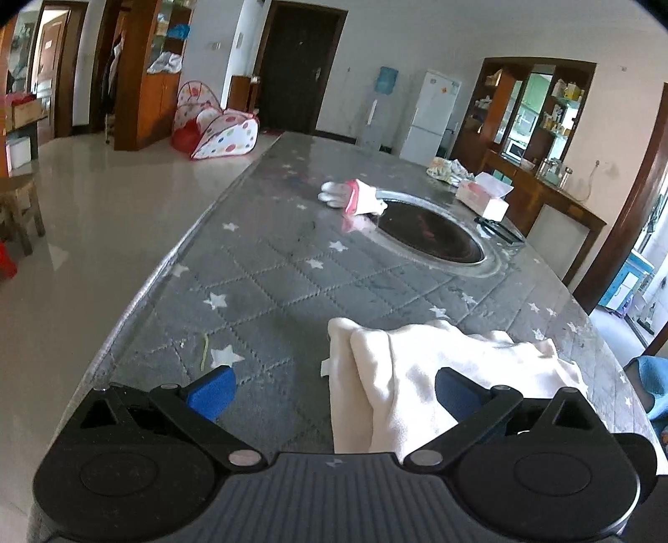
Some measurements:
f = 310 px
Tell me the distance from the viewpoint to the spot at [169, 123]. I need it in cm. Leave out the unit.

280.8

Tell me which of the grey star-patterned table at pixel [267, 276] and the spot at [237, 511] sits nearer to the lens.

spot at [237, 511]

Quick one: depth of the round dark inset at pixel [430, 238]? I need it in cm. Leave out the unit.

51.7

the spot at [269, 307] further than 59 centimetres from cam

No.

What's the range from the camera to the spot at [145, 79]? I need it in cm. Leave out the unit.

204.0

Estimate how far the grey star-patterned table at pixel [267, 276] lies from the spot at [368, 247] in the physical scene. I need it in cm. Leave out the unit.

15.8

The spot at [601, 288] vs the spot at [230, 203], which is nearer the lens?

spot at [230, 203]

